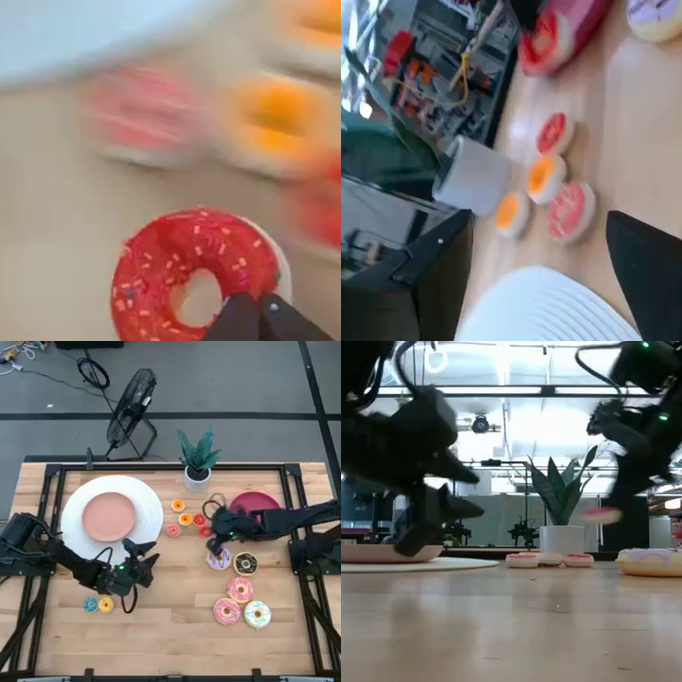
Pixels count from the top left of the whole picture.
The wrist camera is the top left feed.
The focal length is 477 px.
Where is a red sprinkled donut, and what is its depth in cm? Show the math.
Position in the image: (180, 279)
Endpoints: (116, 332), (258, 227)
Size in the image = √((258 − 116)² + (332 − 227)²) = 177 px
True size ≈ 4.4 cm
Distance from the camera = focal length × true size / size in the image = 477 × 4.4 / 177 = 11.9 cm
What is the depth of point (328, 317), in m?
0.193
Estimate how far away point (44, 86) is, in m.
0.241
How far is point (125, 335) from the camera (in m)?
0.117
